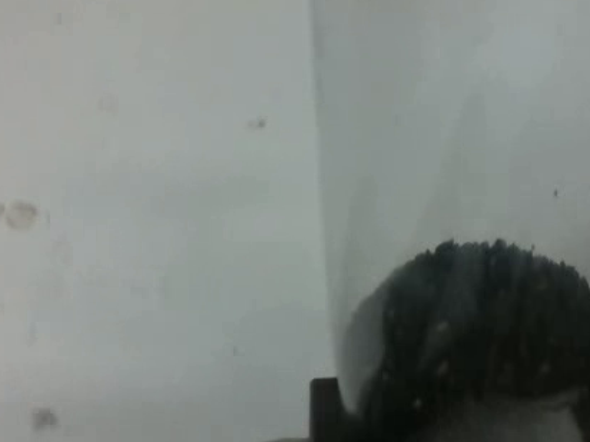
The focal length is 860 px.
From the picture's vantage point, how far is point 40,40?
420 mm

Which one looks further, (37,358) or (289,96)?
(289,96)

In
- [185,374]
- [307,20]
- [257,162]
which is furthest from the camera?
[307,20]

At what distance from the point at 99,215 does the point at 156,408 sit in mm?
92

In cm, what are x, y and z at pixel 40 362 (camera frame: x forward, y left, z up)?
(30.3, 8.8, -4.9)

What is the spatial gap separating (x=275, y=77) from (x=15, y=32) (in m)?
0.13

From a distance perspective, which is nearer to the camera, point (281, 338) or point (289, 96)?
point (281, 338)

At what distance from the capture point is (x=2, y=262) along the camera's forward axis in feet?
1.09

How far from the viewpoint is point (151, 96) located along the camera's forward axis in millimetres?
388

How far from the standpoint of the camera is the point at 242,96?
38.4cm

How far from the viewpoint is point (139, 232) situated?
33.7 cm

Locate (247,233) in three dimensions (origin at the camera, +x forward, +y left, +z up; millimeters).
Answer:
(332, 18, -5)

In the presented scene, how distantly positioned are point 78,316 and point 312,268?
86mm

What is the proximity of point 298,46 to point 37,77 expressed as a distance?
0.12m

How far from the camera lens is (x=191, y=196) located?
34.7 cm

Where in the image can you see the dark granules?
(497, 316)

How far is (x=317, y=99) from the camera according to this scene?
0.38m

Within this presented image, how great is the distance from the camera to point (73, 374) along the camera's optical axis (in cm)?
29.9
